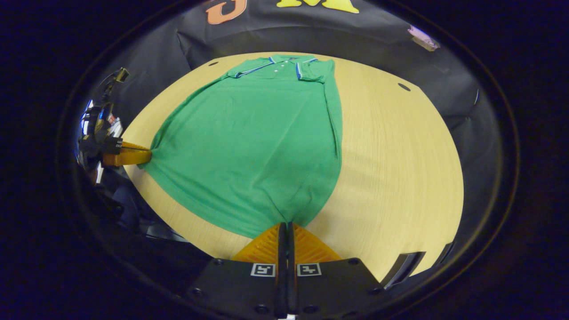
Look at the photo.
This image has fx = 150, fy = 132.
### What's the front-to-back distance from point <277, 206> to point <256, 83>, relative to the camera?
Approximately 0.14 metres.

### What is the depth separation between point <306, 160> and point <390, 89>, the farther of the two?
Looks like 0.10 metres.

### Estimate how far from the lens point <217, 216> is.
Around 0.15 metres.

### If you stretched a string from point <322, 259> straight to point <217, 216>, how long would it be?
The distance is about 0.13 metres.

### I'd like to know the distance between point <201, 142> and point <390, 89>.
About 0.51 metres apart.

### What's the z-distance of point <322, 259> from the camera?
The depth is 0.08 metres.

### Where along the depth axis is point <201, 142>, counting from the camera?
0.21 metres, roughly.

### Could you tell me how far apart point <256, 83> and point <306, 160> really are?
About 0.26 metres.

